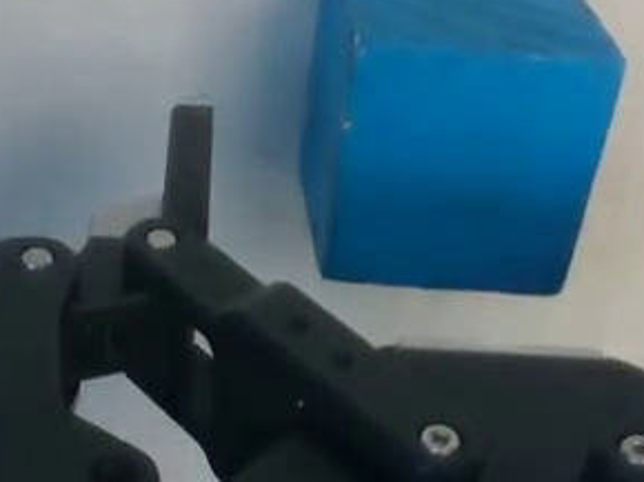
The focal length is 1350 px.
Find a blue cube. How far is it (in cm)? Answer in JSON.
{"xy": [465, 74], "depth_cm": 23.6}
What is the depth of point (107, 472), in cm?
15.2
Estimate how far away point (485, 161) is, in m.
0.245
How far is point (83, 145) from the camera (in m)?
0.295
